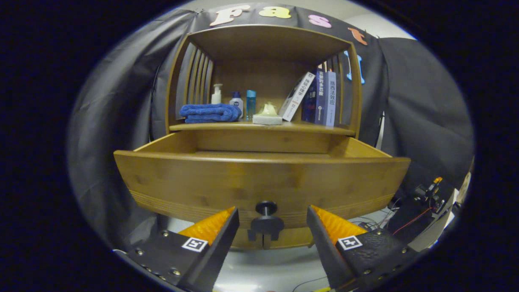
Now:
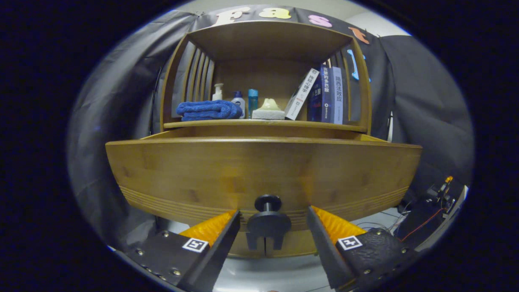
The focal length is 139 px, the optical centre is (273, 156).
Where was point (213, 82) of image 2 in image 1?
[212, 81]
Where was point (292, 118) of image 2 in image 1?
[288, 119]
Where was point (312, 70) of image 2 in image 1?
[309, 74]
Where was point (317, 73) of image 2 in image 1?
[312, 76]
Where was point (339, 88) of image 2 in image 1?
[333, 92]
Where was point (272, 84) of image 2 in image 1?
[269, 84]
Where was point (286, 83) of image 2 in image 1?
[282, 83]
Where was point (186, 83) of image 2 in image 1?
[188, 85]
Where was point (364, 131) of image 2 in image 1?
[352, 135]
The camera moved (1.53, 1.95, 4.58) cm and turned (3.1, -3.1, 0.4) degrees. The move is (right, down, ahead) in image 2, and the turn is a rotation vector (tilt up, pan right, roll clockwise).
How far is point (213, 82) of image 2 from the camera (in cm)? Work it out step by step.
Match in image 1: (212, 81)
Lens distortion: too large to triangulate
Depth: about 54.8 cm
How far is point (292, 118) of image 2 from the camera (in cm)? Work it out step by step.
Match in image 1: (288, 119)
Lens distortion: too large to triangulate
Depth: about 45.7 cm
